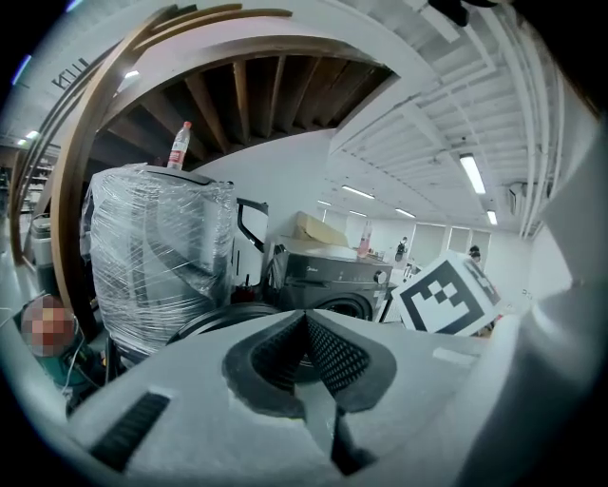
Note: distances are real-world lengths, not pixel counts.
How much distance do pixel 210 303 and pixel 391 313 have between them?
300.6 centimetres

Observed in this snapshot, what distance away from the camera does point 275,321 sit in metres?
0.094

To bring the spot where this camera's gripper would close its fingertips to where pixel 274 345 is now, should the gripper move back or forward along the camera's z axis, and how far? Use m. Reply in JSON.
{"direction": "back", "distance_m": 0.036}

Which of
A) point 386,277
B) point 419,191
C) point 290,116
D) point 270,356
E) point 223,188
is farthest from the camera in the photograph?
point 419,191

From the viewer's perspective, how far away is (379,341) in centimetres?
6.1

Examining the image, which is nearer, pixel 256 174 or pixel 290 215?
pixel 256 174

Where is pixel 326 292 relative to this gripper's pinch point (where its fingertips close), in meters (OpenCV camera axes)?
(0.087, 0.175, 0.489)

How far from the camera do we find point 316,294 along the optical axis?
589 millimetres

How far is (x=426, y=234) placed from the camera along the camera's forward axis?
16.308ft

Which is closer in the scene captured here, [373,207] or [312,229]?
[312,229]

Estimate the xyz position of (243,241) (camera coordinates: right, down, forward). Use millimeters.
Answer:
(-563, 12, 1272)

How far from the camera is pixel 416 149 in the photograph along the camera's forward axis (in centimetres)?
181.1

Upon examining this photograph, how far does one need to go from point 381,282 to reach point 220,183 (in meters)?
0.882

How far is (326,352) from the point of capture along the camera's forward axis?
0.078 meters

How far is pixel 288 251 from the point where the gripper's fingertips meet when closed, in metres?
0.457

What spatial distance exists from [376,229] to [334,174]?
416.0 centimetres

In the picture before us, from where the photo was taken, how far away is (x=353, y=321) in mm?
87

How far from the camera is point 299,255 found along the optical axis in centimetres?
55.7

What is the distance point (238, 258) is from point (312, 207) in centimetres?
125.1

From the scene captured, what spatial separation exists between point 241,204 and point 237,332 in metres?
1.329

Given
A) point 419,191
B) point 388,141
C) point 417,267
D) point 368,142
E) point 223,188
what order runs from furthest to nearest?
point 417,267
point 419,191
point 368,142
point 388,141
point 223,188

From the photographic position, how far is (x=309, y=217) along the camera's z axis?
1501mm

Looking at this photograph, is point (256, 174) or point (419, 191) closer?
point (256, 174)

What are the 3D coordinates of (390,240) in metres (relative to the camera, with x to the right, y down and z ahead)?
(4.011, 0.016, 6.089)

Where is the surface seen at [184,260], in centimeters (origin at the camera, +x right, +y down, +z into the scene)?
(-43.5, 7.4, 43.2)

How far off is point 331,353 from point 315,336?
18 mm

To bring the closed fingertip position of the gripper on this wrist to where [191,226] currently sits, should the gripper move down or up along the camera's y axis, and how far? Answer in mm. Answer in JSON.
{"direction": "up", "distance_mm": 100}
